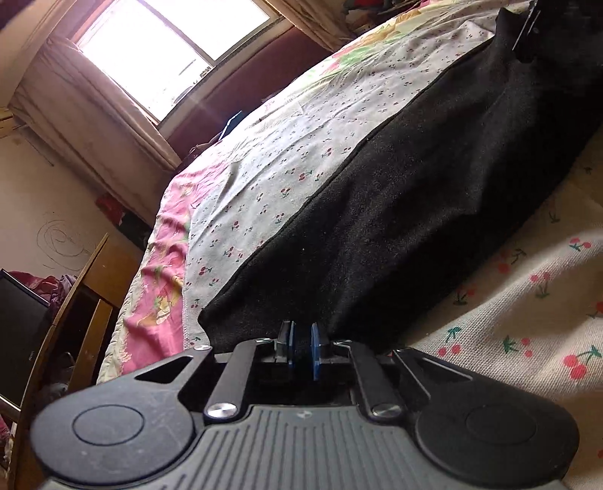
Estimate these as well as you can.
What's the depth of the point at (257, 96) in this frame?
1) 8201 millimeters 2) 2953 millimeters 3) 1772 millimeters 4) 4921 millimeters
3
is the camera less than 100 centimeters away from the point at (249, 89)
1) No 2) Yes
1
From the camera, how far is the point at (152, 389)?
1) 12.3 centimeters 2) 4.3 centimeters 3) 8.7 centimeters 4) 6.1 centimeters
4
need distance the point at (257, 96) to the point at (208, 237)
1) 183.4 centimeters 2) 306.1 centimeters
1
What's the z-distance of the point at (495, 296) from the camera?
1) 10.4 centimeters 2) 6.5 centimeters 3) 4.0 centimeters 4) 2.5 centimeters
1
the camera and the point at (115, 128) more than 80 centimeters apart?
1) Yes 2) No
1
